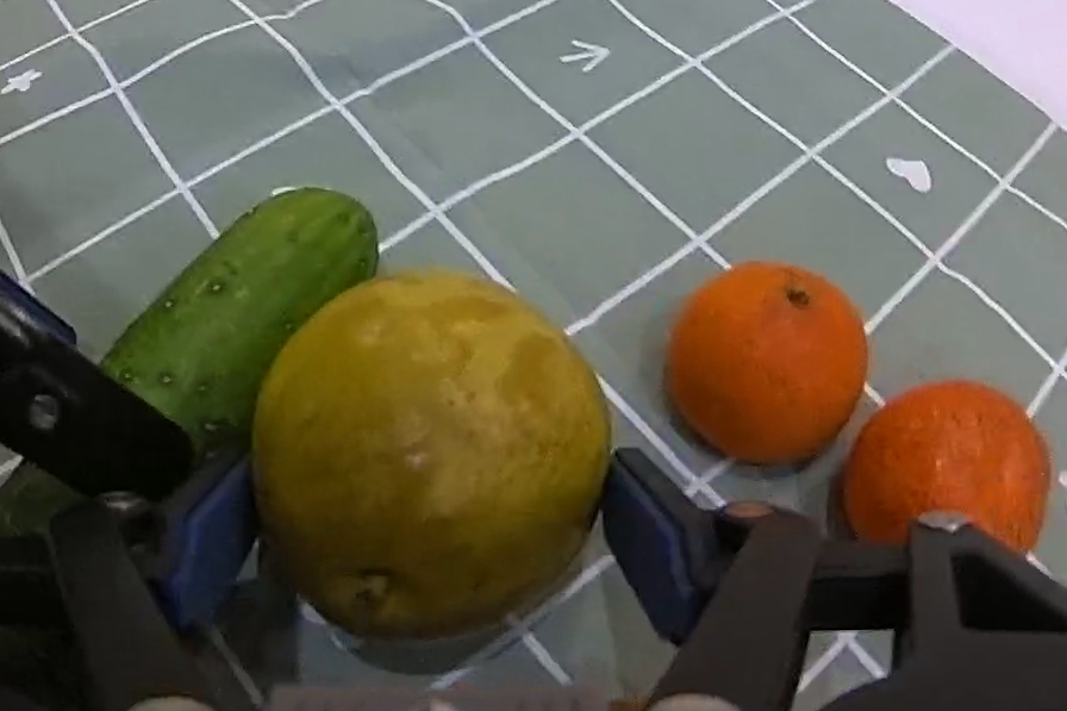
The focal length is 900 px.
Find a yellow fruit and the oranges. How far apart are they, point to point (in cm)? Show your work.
Yellow fruit: at (432, 450), depth ~ 11.2 cm
Oranges: at (765, 361), depth ~ 16.5 cm
Offset across the image ~ 6.4 cm
Depth offset = 16.5 - 11.2 = 5.3 cm
Distance = sqrt(offset across the image**2 + depth offset**2) = sqrt(6.4**2 + 5.3**2) = 8.3 cm
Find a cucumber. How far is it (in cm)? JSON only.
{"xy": [236, 309], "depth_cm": 15.8}
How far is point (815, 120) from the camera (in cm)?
24.7
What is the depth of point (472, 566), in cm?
11.2
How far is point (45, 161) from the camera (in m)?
0.24
